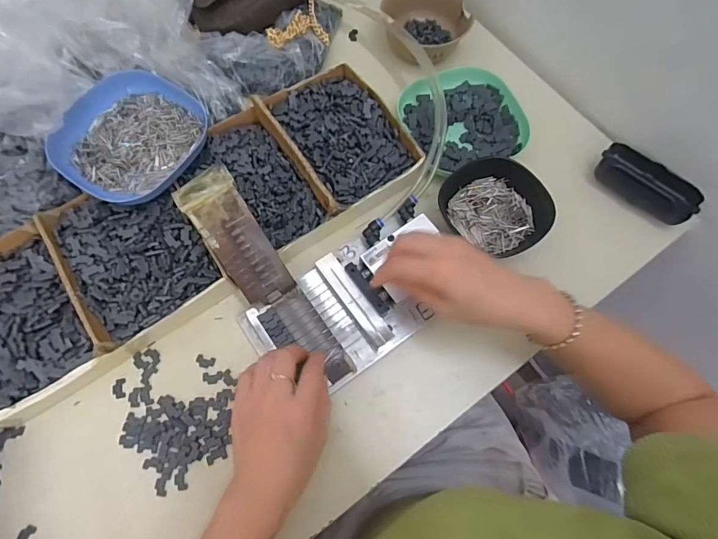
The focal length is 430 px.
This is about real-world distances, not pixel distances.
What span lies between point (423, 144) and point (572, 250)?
21.5 centimetres

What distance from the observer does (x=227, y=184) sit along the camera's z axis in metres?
0.394

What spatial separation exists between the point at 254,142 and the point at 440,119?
20.5 centimetres

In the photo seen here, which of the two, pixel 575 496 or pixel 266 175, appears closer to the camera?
pixel 266 175

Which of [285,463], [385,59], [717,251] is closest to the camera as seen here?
[285,463]

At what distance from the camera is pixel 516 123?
19.67 inches

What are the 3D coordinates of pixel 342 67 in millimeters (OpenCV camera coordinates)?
(-20, -240, 496)

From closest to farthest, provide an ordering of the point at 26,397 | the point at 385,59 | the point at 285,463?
1. the point at 285,463
2. the point at 26,397
3. the point at 385,59

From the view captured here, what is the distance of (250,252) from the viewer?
408mm

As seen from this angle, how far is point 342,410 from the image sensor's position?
1.363 ft

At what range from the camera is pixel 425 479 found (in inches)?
20.51

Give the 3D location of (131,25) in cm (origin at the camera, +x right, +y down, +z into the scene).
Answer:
(-24.9, -26.6, 45.1)

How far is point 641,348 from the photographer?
1.178 ft

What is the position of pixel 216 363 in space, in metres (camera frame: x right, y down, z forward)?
(-0.142, 0.093, 0.426)

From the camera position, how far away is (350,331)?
426mm

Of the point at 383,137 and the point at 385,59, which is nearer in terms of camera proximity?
the point at 383,137

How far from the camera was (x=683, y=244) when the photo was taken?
499 millimetres

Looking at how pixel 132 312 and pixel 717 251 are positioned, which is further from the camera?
pixel 717 251

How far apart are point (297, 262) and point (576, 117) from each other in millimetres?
379

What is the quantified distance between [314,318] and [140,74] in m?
0.328

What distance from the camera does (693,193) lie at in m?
0.460

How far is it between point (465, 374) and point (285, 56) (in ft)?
1.367

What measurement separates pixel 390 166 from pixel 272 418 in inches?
11.26
